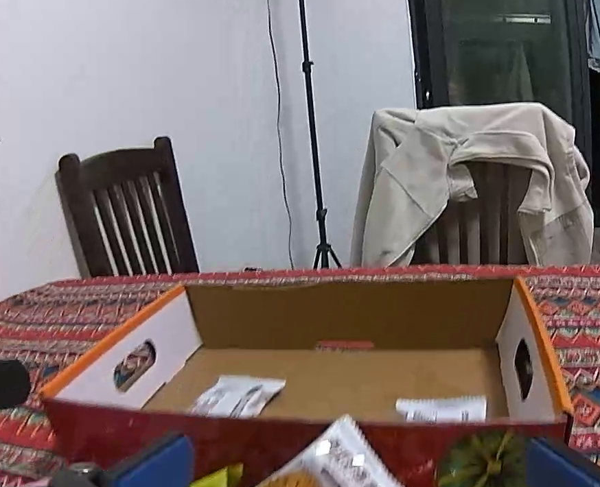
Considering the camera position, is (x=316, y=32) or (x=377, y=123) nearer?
(x=377, y=123)

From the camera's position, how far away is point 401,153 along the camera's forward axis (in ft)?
3.894

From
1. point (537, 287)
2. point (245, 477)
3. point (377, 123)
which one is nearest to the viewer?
point (245, 477)

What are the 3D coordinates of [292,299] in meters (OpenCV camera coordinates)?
(-0.008, 0.052, 0.478)

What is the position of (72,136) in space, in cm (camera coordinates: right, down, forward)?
(-48.2, -23.8, 99.2)

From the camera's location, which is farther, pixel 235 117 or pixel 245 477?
pixel 235 117

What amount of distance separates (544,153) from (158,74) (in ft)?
3.232

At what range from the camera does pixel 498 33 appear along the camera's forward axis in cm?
182.9

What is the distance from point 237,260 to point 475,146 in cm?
85.8

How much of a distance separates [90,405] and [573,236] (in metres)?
1.109

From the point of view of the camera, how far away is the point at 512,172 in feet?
3.666

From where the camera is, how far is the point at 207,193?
59.25 inches

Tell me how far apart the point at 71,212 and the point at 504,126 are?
0.963m

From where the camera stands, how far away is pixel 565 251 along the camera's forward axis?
1089 millimetres

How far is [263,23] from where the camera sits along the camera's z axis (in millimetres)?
1754

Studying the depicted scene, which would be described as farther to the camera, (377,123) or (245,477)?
(377,123)

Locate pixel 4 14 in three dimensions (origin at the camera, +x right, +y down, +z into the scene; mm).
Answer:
(-571, -456, 787)

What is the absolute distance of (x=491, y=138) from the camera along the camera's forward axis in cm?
111.0

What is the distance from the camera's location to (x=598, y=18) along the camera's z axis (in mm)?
2060

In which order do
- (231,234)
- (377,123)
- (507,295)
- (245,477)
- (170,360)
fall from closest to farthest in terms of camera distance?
(245,477) < (507,295) < (170,360) < (377,123) < (231,234)

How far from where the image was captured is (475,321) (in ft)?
1.424

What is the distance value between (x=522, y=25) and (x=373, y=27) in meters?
0.607

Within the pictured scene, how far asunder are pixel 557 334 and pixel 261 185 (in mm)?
1445
